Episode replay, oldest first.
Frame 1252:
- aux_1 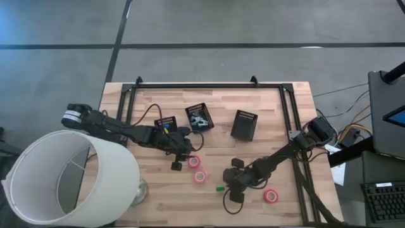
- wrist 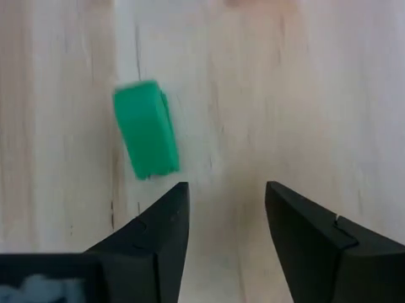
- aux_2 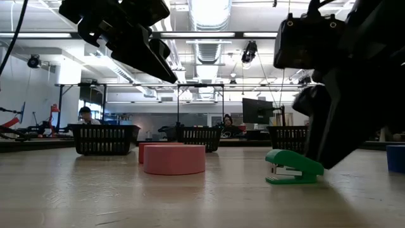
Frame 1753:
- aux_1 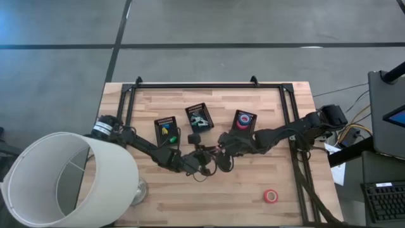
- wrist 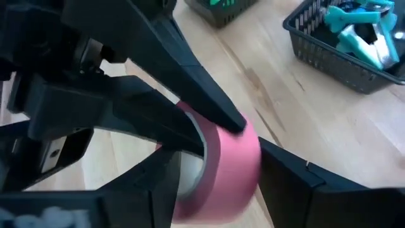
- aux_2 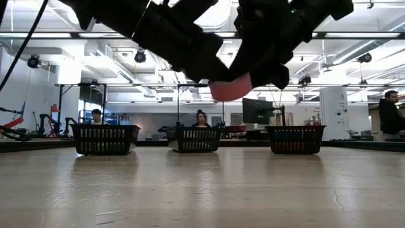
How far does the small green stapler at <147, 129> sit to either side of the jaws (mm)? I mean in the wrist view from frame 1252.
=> 34 mm left to line up with the small green stapler at <147, 129>.
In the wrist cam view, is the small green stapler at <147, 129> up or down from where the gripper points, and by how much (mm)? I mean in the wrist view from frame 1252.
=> That's 26 mm up, gripper frame.
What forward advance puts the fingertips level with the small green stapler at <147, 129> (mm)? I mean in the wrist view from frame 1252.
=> About 9 mm along the axis.
